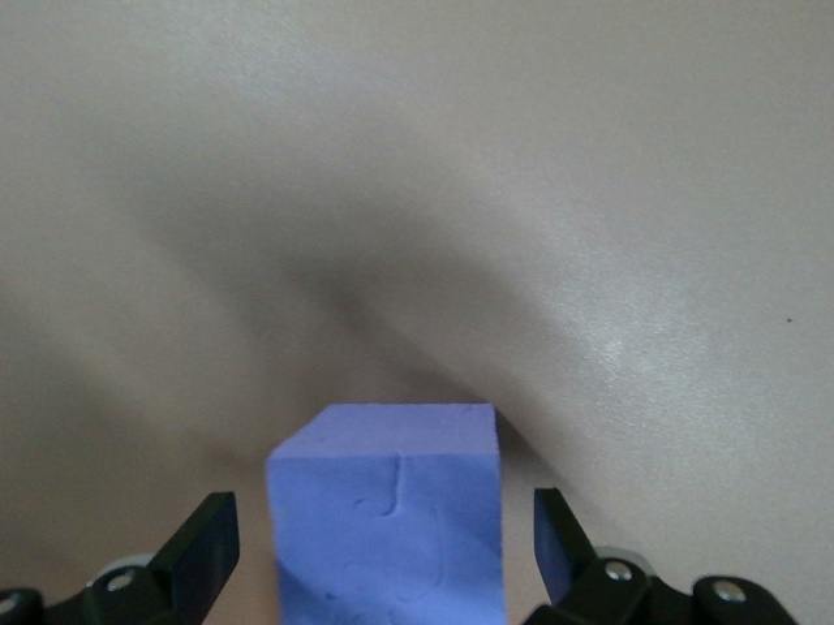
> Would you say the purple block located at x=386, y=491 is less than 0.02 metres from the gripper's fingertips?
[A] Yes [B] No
B
